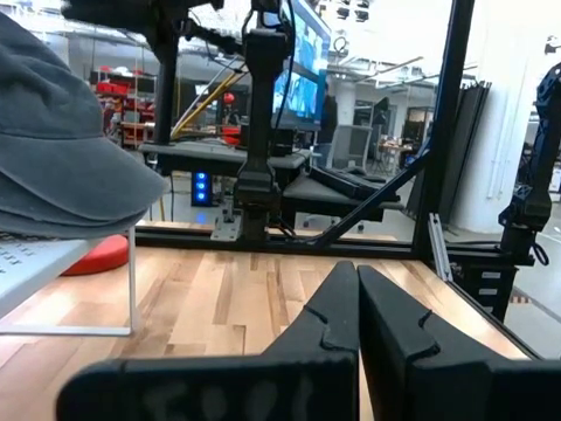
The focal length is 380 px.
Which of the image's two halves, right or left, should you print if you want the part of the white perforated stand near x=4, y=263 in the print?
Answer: left
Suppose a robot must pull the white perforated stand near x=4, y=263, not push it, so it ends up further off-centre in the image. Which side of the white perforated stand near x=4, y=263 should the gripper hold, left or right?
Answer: left
